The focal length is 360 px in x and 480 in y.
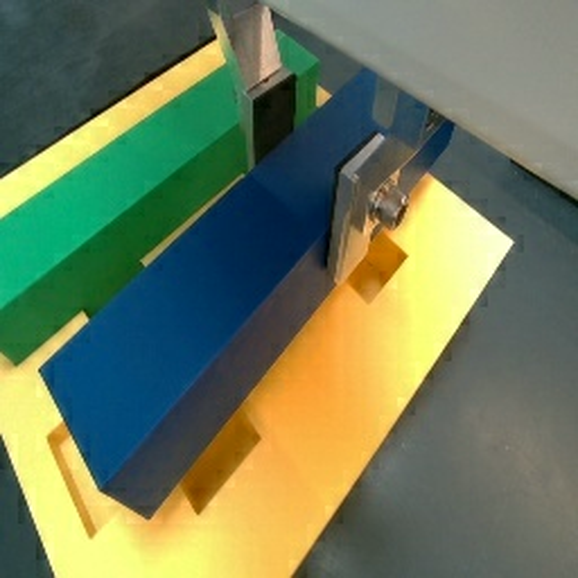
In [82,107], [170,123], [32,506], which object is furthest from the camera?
[82,107]

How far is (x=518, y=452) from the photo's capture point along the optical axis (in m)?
0.194

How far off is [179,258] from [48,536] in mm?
97

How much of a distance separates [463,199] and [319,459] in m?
0.209

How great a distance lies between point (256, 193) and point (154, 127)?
0.294 feet

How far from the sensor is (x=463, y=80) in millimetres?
52

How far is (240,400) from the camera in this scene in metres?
0.130

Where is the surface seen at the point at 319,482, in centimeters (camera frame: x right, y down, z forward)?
(1.5, 5.7, 14.0)

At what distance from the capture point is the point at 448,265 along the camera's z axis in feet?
0.596

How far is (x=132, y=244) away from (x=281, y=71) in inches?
3.87

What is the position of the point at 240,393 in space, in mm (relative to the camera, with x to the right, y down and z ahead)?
(-15, 28, 127)

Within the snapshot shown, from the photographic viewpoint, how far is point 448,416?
204 mm

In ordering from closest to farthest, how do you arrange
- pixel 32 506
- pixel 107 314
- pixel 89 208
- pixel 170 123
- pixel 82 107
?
pixel 107 314 → pixel 32 506 → pixel 89 208 → pixel 170 123 → pixel 82 107

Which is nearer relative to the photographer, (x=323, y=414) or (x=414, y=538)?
(x=323, y=414)

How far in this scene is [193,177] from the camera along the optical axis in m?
0.184

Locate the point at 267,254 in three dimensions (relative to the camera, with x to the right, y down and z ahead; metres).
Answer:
(-0.005, -0.009, 0.119)

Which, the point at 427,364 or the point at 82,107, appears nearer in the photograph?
the point at 427,364

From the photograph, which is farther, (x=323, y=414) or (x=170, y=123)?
(x=170, y=123)

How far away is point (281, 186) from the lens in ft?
0.438

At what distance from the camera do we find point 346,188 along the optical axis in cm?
10.5

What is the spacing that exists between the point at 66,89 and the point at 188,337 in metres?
0.281

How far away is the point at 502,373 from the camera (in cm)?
21.4

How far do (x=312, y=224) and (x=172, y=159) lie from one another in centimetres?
9.0
